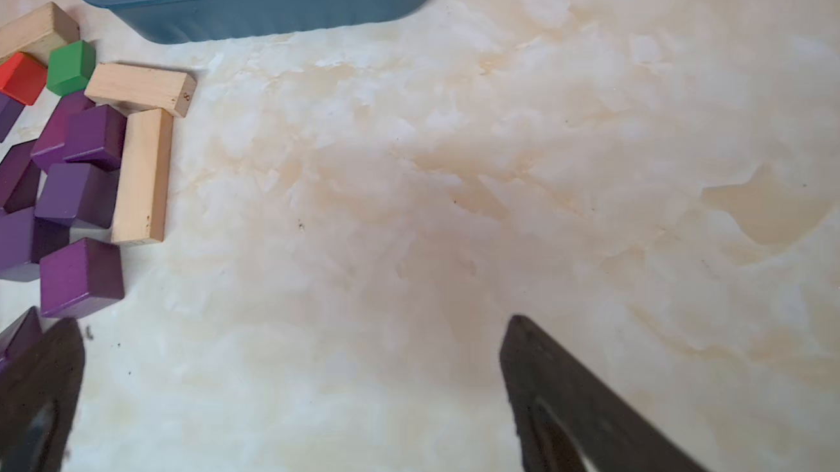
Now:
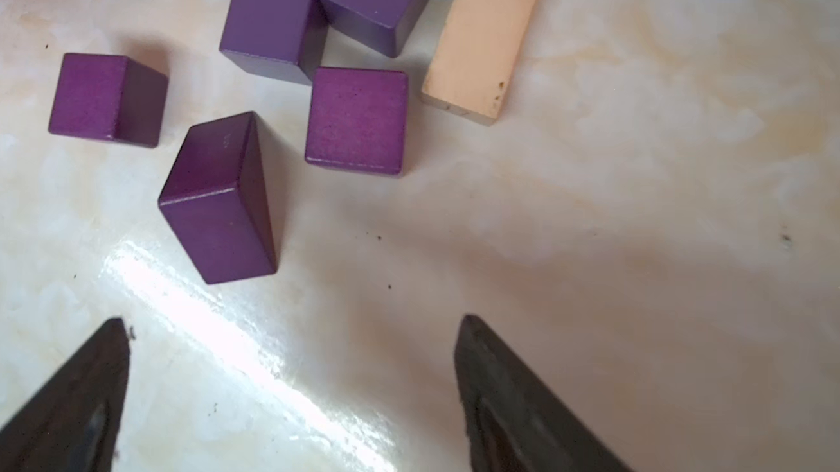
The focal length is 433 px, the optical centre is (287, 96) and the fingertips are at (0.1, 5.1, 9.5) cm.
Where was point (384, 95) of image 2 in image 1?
[76, 255]
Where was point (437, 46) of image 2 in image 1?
[114, 213]
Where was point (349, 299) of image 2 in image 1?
[110, 393]
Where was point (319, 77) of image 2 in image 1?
[43, 262]
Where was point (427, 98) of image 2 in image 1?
[118, 244]
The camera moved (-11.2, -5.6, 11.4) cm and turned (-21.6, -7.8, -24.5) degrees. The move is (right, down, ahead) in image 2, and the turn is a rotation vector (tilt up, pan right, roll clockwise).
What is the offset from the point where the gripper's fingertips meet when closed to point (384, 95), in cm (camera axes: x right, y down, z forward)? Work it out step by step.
Same point in image 1: (76, 255)
Lens distortion: small
Without the rotation = (76, 255) rotated by (21.6, 7.8, 24.5) degrees = (139, 6)
Shift in x = 139 - 384 = -245 px
Pixels from centre = 139 - 287 = -148 px
Depth = (focal length × move right - pixels from centre × move ahead) / shift = (433 × (-11.2) - (-148) × 11.4) / (-245) = (-4849.6 - (-1687.2)) / (-245) = -3162.4 / (-245) = 12.9 cm
Right of the camera = (x - centre x) × depth / focal length = (384 - 287) × 12.9 / 433 = 2.9 cm
Down from the camera = (y - centre y) × depth / focal length = (95 - 96) × 12.9 / 433 = 0.0 cm
Offset = (right, down, depth) - fingertips = (2.9, 0.0, 12.9) - (0.1, 5.1, 9.5) = (2.8, -5.1, 3.4) cm
Between the fingers? no
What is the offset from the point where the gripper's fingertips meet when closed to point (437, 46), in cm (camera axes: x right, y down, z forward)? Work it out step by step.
Same point in image 1: (114, 213)
Lens distortion: small
Without the rotation = (114, 213) rotated by (21.6, 7.8, 24.5) degrees = (181, -16)
Shift in x = 181 - 437 = -256 px
Pixels from centre = 181 - 287 = -106 px
Depth = (focal length × move right - pixels from centre × move ahead) / shift = (433 × (-11.2) - (-106) × 11.4) / (-256) = (-4849.6 - (-1208.4)) / (-256) = -3641.2 / (-256) = 14.2 cm
Right of the camera = (x - centre x) × depth / focal length = (437 - 287) × 14.2 / 433 = 4.9 cm
Down from the camera = (y - centre y) × depth / focal length = (46 - 96) × 14.2 / 433 = -1.6 cm
Offset = (right, down, depth) - fingertips = (4.9, -1.6, 14.2) - (0.1, 5.1, 9.5) = (4.8, -6.7, 4.7) cm
Between the fingers? no
